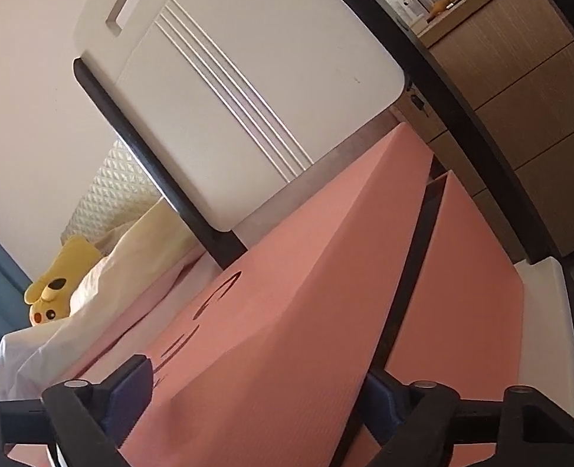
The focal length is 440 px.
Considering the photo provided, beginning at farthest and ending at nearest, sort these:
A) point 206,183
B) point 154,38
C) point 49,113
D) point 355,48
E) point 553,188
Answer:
1. point 49,113
2. point 553,188
3. point 206,183
4. point 154,38
5. point 355,48

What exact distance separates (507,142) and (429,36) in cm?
23.7

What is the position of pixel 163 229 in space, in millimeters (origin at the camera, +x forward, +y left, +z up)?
(530, 152, 6)

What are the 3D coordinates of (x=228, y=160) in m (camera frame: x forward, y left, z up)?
(0.436, 0.059, 0.074)

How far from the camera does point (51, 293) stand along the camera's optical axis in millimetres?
1213

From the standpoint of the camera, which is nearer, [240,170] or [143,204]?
[240,170]

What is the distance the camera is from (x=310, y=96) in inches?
14.33

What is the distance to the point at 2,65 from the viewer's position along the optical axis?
1693 millimetres

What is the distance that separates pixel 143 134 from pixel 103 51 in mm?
114

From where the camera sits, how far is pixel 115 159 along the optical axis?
1617 millimetres

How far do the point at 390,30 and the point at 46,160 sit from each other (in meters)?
2.035

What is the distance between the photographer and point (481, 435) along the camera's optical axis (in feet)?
0.263

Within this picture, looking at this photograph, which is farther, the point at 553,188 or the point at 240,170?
the point at 553,188

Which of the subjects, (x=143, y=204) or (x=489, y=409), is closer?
(x=489, y=409)

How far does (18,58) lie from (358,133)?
192.8cm

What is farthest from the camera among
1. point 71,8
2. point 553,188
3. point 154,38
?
point 71,8

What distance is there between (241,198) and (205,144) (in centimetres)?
6.8

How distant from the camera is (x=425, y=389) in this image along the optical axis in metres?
0.093

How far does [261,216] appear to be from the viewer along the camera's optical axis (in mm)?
453

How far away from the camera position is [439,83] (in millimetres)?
307

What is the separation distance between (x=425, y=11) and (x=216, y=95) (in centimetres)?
73.3

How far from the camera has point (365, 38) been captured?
0.316m

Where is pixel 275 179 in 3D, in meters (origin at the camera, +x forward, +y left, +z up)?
(0.421, 0.011, 0.052)
